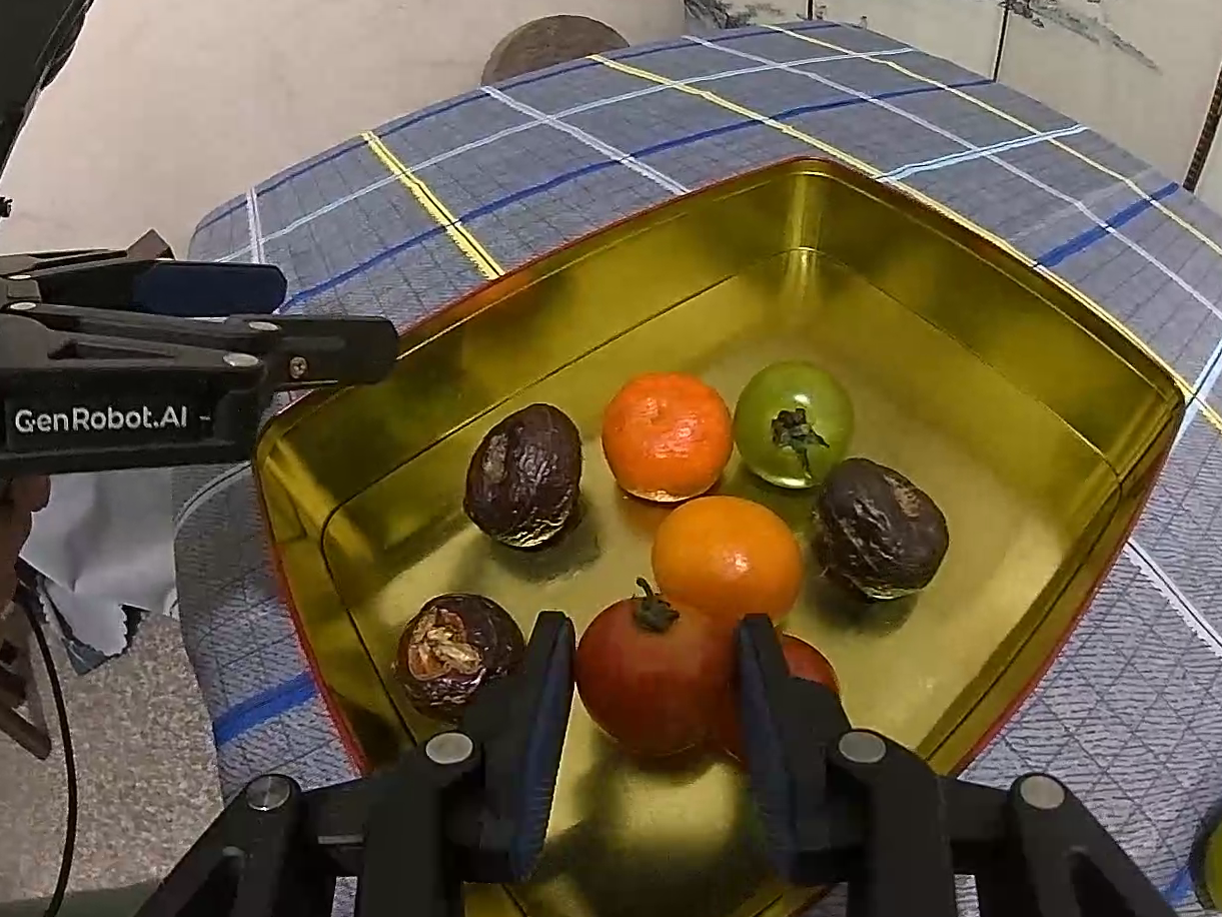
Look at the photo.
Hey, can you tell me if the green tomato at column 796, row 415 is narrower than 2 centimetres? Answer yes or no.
no

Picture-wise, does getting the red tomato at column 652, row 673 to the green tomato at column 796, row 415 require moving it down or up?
up

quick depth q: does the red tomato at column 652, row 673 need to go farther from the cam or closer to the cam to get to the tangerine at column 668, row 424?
farther

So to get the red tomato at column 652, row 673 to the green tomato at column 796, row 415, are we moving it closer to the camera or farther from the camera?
farther

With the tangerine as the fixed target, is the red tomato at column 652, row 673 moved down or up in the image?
up

